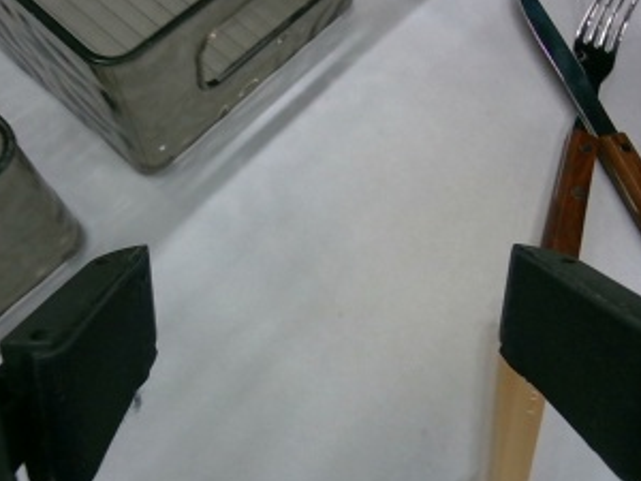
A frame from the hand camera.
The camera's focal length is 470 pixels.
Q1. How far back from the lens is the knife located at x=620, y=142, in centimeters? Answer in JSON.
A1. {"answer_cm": 23.5}

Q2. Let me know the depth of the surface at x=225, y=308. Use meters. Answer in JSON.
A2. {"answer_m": 0.189}

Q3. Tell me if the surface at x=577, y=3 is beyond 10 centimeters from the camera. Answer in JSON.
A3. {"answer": true}

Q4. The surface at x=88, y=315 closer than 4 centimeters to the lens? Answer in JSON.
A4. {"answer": false}

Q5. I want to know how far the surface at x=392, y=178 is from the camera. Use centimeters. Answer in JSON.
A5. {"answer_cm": 22.1}

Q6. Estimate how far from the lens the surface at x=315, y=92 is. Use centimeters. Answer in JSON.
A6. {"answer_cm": 22.9}

